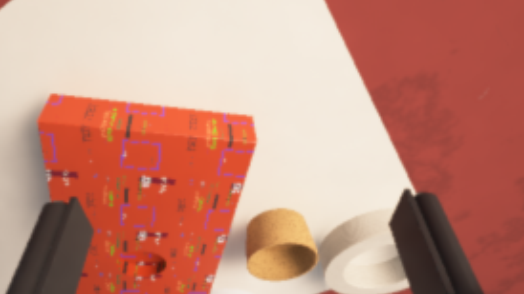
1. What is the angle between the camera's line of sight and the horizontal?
Around 46°.
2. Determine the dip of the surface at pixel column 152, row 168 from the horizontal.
Around 0°.
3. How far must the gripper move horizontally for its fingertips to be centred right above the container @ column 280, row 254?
Around 19.6 centimeters.
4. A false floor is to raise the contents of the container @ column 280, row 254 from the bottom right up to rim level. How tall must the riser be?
Around 2.7 centimeters.
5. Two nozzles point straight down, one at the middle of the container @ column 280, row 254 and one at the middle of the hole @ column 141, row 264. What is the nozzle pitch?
Around 11.2 centimeters.
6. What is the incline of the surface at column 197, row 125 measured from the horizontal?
Around 90°.
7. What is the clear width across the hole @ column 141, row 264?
Around 3.9 centimeters.
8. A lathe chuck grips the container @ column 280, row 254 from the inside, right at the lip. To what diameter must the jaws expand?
Around 5.5 centimeters.
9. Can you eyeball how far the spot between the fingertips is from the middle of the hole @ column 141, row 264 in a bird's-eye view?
Around 20.5 centimeters.
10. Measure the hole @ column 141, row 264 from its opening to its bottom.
Around 1.0 centimeters.
